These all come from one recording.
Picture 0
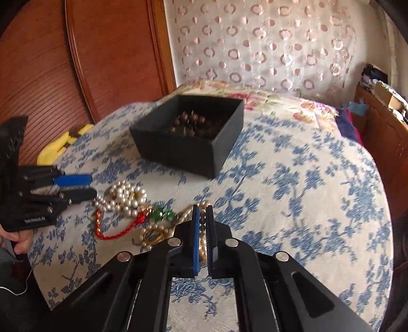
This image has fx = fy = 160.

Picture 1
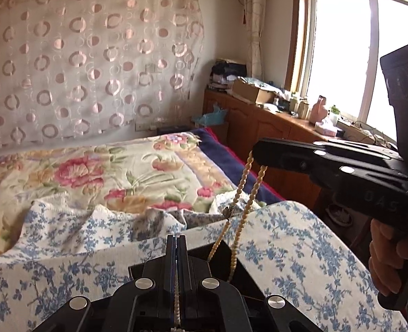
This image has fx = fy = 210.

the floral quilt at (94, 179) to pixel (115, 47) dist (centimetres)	130.6
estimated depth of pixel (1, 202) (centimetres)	56.7
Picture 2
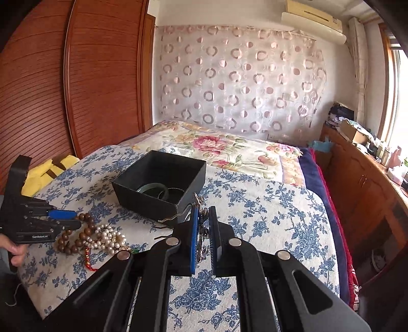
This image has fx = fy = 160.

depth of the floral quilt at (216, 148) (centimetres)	115.4
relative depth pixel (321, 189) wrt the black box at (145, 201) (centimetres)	55.1
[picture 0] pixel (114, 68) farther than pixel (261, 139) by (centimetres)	53.8
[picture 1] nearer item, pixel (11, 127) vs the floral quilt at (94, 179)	floral quilt at (94, 179)
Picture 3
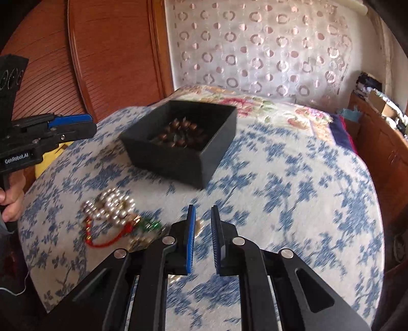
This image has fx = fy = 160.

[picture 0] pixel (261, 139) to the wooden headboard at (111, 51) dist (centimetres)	107.0
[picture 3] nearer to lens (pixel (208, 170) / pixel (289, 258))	pixel (289, 258)
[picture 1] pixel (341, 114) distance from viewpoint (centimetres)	145.9
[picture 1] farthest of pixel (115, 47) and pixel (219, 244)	pixel (115, 47)
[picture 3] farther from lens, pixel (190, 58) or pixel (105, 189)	pixel (190, 58)
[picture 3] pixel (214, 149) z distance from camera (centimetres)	17.9
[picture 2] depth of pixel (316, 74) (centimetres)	128.0
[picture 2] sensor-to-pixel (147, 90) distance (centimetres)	195.6
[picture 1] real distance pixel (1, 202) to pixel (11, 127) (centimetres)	122.3
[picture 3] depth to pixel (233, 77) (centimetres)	174.0
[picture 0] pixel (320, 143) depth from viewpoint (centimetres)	22.8
